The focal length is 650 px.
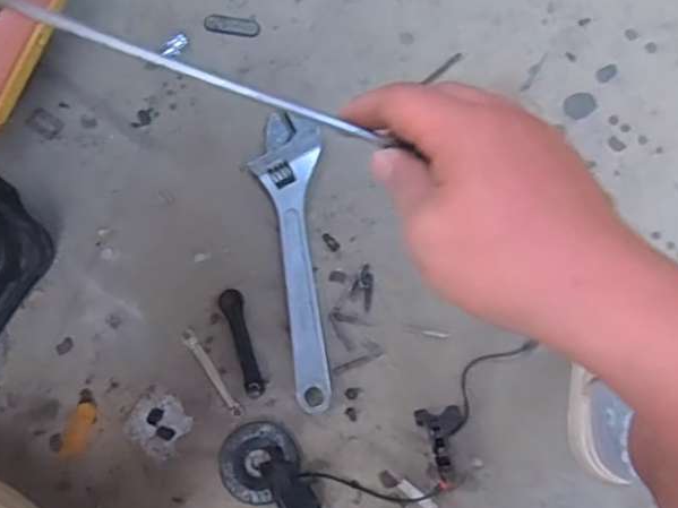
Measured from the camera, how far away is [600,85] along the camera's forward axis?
0.840 metres

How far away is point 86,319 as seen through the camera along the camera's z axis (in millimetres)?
746

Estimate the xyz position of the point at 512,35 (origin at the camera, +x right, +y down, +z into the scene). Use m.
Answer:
(0.220, -0.279, 0.847)

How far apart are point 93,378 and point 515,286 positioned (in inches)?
24.32

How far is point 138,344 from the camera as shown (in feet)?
2.451

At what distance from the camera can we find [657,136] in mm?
833

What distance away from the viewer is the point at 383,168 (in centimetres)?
30.4

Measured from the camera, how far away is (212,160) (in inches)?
31.19

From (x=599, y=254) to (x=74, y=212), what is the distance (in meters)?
0.675

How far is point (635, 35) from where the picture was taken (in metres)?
0.855

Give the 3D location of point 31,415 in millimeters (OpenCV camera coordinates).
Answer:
(-349, 183, 722)

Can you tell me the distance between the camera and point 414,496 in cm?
73.7

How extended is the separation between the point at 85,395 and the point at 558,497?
0.541 m

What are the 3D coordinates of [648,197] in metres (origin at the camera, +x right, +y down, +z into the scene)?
(0.371, -0.069, 0.815)

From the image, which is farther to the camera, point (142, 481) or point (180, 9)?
point (180, 9)

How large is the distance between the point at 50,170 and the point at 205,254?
0.219 meters

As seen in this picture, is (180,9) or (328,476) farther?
(180,9)

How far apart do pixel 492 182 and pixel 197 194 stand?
0.588 metres

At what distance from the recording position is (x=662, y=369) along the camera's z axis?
0.738 feet

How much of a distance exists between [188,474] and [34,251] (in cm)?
29.9

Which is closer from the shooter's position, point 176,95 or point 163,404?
point 163,404
